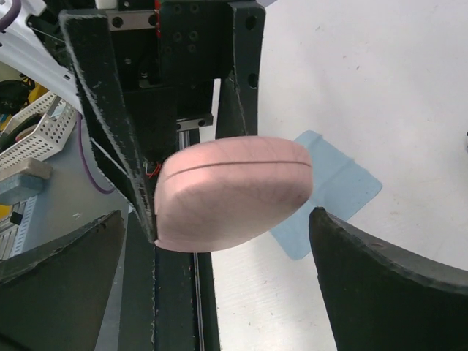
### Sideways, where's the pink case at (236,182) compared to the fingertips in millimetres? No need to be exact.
7 millimeters right

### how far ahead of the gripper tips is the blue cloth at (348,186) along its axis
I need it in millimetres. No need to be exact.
149 millimeters

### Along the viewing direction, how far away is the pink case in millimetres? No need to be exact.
107 millimeters

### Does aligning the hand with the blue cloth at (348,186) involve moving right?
yes

